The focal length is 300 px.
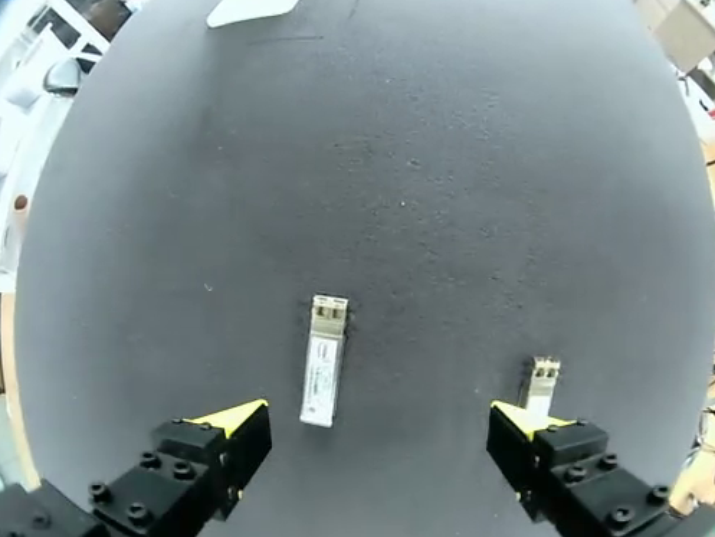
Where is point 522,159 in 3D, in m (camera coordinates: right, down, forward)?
(0.083, -0.058, 0.131)

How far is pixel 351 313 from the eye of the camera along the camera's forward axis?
0.128 meters

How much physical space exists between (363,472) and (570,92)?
9.82 inches

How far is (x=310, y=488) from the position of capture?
0.380 feet

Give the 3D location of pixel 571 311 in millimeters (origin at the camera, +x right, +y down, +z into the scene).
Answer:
(102, 18, 117)

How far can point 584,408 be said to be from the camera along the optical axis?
107 mm

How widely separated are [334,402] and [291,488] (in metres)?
0.055

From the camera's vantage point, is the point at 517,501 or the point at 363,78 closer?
the point at 517,501

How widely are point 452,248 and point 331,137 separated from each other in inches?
3.15

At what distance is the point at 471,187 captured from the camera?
0.430ft

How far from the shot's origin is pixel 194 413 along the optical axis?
126mm

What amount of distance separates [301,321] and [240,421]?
0.181ft

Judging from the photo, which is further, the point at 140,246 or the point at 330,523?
the point at 140,246

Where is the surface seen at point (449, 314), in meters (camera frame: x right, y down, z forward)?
(0.039, 0.019, 0.123)

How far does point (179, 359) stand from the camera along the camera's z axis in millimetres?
132

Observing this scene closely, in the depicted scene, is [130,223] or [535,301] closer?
[535,301]

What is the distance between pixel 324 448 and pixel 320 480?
1.8 centimetres

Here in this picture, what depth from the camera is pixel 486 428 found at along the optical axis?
0.371ft

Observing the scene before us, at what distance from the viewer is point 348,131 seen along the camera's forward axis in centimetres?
14.1

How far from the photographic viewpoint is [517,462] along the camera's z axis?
0.235 ft

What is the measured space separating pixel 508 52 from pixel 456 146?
0.316 ft
